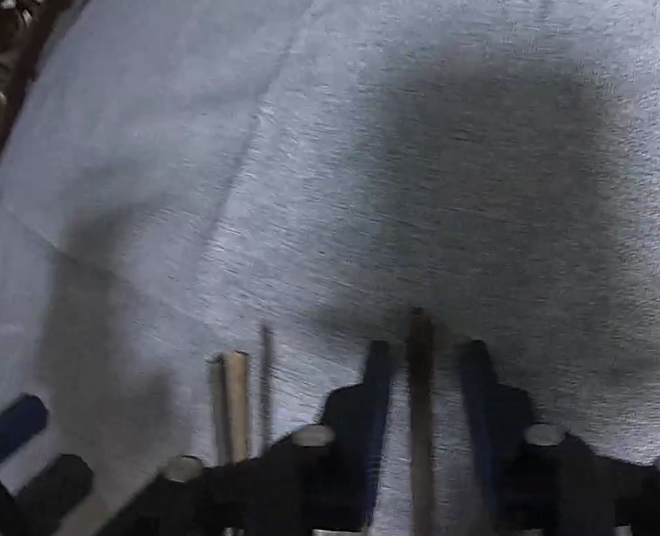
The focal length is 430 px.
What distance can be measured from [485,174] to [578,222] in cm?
3.3

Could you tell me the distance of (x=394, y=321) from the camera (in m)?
0.132

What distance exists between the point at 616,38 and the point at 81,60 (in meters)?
0.375

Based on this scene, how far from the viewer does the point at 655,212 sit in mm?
100

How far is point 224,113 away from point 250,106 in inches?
0.60

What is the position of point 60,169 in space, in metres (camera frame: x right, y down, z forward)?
(-0.197, -0.064, 0.261)

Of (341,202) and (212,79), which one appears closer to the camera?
(341,202)

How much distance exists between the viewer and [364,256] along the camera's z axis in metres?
0.140

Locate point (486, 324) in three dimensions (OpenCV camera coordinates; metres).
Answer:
(0.045, 0.017, 0.119)

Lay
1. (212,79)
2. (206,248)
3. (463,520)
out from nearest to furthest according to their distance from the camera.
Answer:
(463,520) < (206,248) < (212,79)

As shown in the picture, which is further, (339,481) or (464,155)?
(464,155)

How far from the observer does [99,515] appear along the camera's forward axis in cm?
19.0

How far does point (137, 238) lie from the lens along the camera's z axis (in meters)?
0.197

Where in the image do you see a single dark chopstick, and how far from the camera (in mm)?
(419, 379), 125 mm

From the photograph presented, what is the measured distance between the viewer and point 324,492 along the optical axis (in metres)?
0.076

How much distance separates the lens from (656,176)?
0.100 meters

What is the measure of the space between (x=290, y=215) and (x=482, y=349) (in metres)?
0.084

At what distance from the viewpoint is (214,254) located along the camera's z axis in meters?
0.171
